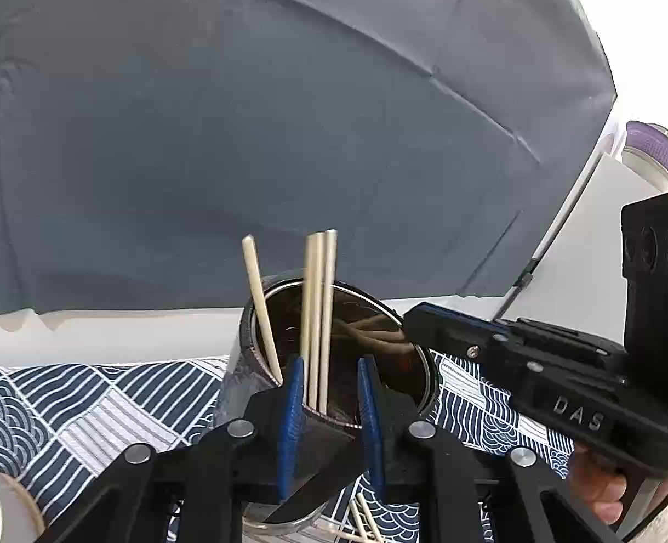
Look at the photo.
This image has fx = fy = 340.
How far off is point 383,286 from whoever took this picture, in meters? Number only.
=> 0.492
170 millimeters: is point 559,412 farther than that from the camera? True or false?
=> false
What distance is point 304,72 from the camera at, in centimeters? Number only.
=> 23.6
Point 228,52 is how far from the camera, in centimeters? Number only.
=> 19.8
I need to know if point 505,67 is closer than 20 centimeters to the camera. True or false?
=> false
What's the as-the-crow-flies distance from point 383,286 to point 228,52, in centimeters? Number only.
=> 37.5
